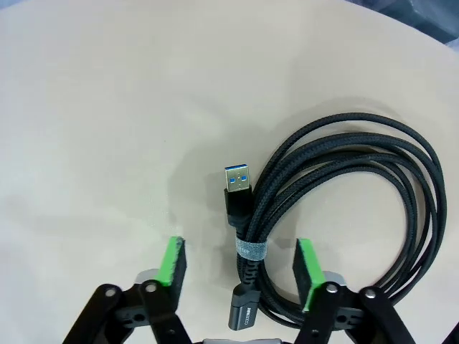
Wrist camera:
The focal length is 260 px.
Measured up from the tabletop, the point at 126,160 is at 0.0 centimeters.
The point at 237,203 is 1.5 centimeters above the tabletop.
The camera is 14.3 centimeters above the tabletop.
